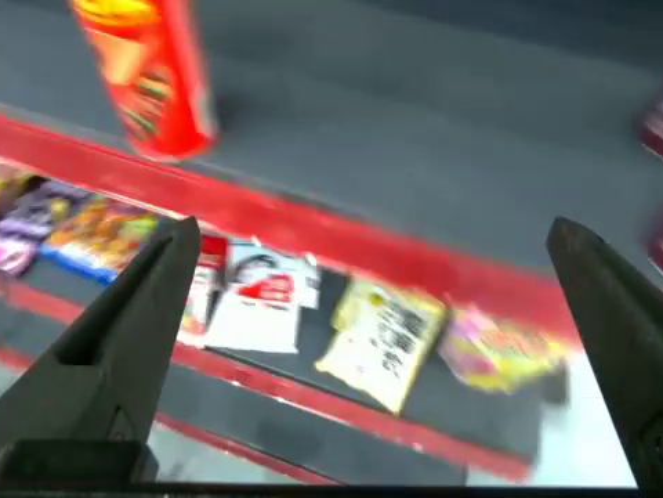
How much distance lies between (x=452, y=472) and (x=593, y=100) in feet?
2.874

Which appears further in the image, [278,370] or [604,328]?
[278,370]

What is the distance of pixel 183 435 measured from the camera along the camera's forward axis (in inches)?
43.65

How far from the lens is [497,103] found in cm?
40.6

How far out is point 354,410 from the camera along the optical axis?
0.664 metres

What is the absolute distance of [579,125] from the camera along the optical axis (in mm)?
392

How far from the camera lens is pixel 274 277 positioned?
0.718 meters

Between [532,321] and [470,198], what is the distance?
96 millimetres

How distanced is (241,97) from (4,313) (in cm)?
110.6

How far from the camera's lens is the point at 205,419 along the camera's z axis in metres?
1.055

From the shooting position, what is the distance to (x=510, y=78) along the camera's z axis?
430 mm

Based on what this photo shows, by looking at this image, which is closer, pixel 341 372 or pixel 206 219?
pixel 206 219

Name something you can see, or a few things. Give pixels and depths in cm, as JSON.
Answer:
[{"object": "red can", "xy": [145, 76], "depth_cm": 27.0}]

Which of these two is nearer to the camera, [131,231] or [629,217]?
[629,217]

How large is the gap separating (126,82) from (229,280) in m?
0.472

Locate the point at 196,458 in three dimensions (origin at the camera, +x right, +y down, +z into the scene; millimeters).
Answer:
(-310, 486, 1057)

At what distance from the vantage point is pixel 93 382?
0.249ft

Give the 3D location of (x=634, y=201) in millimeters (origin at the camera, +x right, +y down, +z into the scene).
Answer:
(229, -36, 339)
